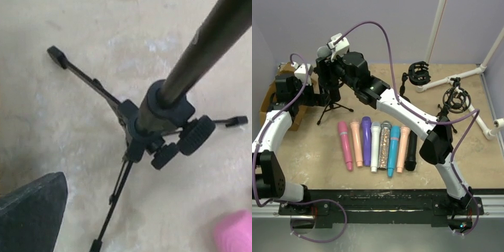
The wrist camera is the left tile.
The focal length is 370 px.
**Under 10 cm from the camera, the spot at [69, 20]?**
no

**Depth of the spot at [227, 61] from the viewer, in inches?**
14 in

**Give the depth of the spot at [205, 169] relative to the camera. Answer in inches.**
13 in

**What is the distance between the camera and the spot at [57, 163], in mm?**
321 mm

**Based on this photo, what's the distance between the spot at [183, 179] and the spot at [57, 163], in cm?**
11 cm

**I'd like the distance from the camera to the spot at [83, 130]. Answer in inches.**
13 in

